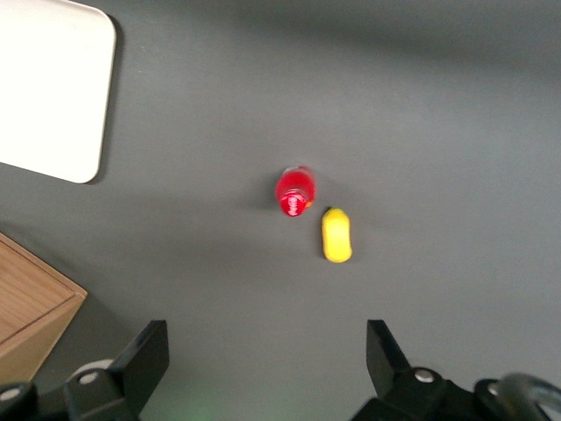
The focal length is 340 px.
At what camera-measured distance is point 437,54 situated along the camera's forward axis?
0.481 metres

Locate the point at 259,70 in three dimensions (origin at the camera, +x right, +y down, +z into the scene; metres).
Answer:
(-0.036, -0.207, 0.497)

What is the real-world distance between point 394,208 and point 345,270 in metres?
0.128

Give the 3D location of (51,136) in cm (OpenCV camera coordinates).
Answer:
(-37.1, -11.9, 53.1)

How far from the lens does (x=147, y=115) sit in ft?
1.706

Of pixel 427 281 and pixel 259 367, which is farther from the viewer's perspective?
pixel 259 367

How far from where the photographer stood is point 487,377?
1.942 ft

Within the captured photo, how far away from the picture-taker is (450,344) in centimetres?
58.1

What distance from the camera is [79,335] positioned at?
61.6 centimetres

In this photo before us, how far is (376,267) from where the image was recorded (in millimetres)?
557

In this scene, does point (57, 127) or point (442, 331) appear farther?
point (442, 331)

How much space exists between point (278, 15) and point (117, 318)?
22.47 inches

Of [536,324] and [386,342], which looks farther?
[536,324]

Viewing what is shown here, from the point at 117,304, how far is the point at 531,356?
0.729 metres

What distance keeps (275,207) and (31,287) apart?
15.93 inches

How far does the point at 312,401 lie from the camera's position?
24.48 inches

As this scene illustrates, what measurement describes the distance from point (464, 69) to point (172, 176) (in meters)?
0.467

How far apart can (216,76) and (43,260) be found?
438 millimetres

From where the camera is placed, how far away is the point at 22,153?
54.0 cm

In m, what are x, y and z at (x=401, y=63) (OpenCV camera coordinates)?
(0.169, -0.213, 0.486)

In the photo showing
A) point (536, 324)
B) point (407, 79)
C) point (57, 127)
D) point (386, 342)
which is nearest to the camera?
point (386, 342)

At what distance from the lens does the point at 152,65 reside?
50.3 centimetres

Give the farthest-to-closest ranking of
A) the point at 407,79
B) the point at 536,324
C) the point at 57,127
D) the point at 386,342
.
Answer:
the point at 536,324, the point at 57,127, the point at 407,79, the point at 386,342
